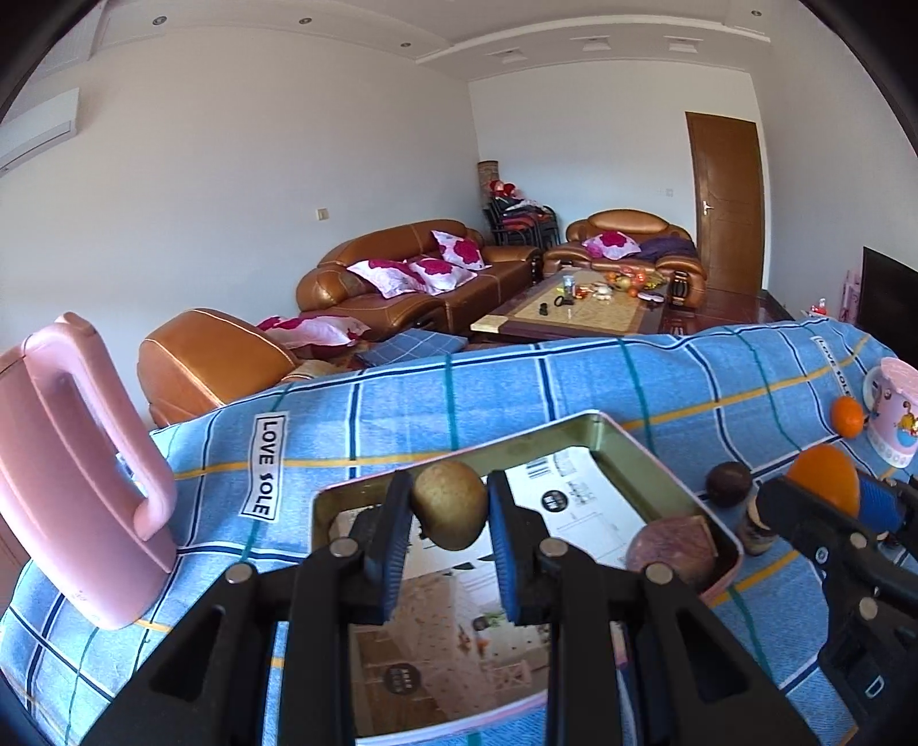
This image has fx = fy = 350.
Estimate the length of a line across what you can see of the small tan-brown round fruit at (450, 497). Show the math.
Real size ≈ 3.1 cm
Opposite edges: (450, 459), (450, 550)
Size in pixels = 550 − 459 = 91 px
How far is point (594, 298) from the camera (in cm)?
159.3
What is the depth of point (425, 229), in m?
2.81
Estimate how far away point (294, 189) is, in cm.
199.6
